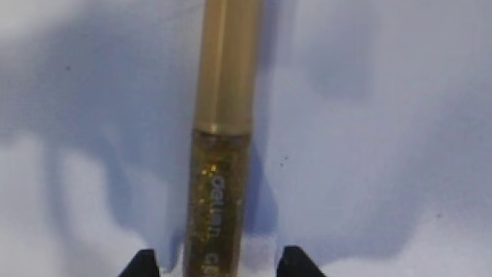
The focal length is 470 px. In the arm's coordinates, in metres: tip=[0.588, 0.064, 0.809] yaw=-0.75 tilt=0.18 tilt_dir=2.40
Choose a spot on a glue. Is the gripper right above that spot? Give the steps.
Glue: pixel (219, 191)
Where the gripper would land: (214, 261)
Offset right in the image ≈ 0.001 m
Offset up in the image ≈ 0.020 m
Image right, in the arm's axes = (cos(yaw), sin(yaw)) = (cos(-0.75), sin(-0.75)) = (0.732, -0.682)
Image up, in the arm's axes = (-sin(yaw), cos(yaw)) = (0.682, 0.732)
Move = offset right * image right + offset up * image up = 0.001 * (0.732, -0.682) + 0.020 * (0.682, 0.732) = (0.014, 0.014) m
New position = tip + move = (0.588, 0.064) + (0.014, 0.014) = (0.602, 0.078) m
Distance to move = sqrt(0.014^2 + 0.014^2) = 0.01980 m
Lined up (within 0.02 m)? 0.01980 < 0.02, so yes
